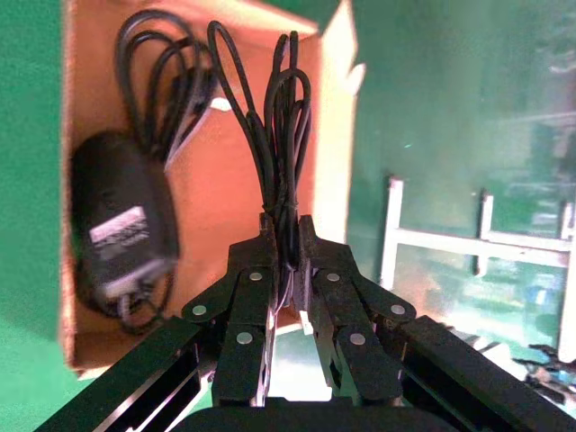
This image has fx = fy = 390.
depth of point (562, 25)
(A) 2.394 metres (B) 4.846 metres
A

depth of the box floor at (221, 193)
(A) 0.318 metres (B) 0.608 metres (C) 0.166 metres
A

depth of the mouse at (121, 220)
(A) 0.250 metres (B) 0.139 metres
A

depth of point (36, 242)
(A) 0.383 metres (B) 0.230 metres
B

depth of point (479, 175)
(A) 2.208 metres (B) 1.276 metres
A

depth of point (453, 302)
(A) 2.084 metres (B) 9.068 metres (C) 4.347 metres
A

